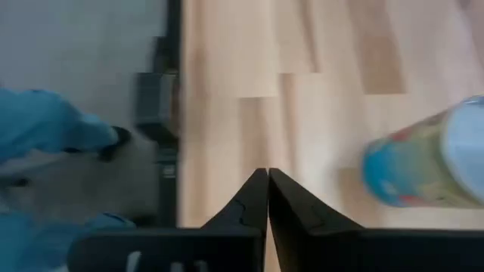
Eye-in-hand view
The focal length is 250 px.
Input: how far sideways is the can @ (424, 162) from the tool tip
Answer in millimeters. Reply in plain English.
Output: Compared with the fingertips, the can @ (424, 162) sits off to the side by 104 millimeters to the right.
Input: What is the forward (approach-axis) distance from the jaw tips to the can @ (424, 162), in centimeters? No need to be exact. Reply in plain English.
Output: Projected onto the approach axis, the distance from the fingertips to the can @ (424, 162) comes to 4 centimeters.
